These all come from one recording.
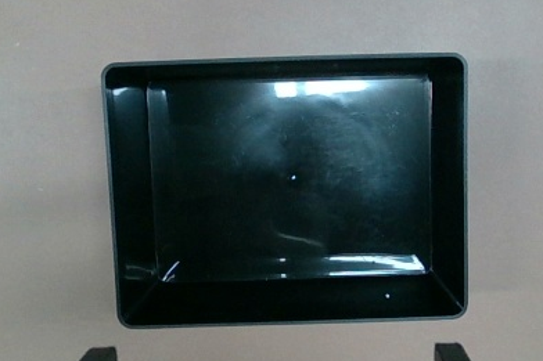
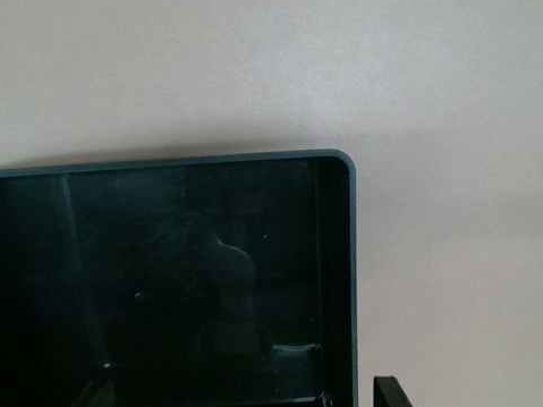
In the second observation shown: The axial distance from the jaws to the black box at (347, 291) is 12.5 cm.
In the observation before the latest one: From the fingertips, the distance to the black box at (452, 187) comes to 39.1 cm.
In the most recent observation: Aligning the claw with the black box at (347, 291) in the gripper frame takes 6.0 cm right and 0.2 cm up.
